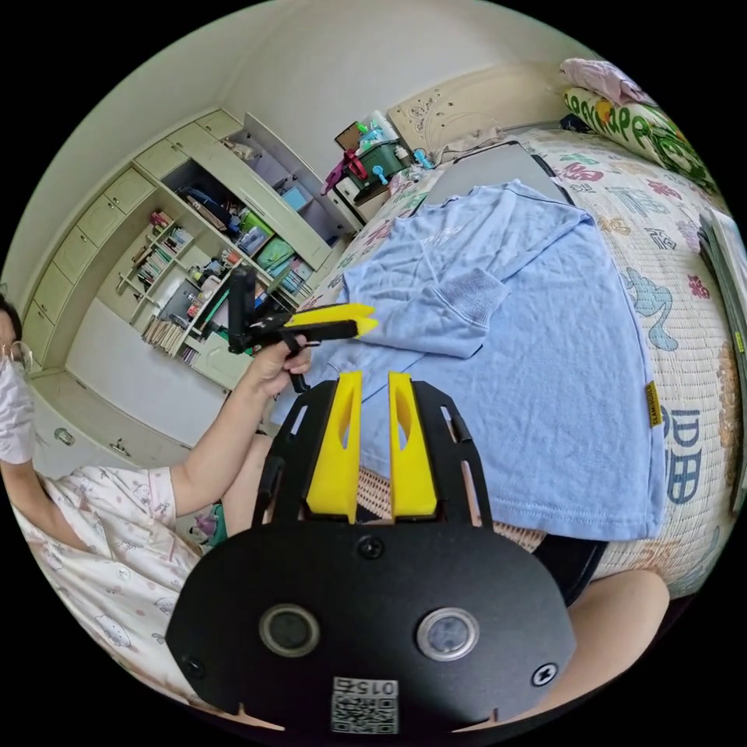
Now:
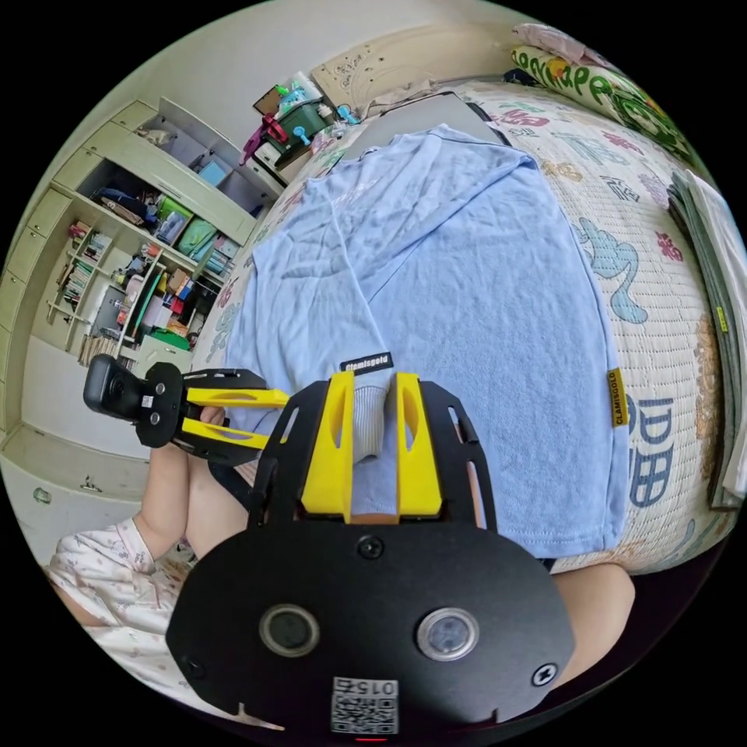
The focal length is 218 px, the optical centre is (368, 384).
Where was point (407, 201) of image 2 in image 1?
[491, 248]
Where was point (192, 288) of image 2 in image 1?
[265, 300]
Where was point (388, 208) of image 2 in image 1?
[475, 253]
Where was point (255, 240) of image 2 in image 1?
[339, 266]
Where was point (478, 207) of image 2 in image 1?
[548, 257]
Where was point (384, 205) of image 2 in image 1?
[472, 250]
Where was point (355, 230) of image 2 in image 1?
[446, 268]
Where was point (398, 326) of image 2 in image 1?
[485, 345]
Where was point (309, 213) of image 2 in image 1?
[399, 248]
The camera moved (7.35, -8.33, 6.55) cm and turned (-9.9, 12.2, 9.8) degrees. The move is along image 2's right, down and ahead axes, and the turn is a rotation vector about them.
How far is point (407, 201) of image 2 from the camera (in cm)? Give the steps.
In image 1: (491, 248)
Lens distortion: too large to triangulate
Estimated depth ≈ 38.8 cm
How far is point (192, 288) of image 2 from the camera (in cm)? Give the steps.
In image 1: (265, 300)
Lens distortion: too large to triangulate
Estimated depth ≈ 266.8 cm
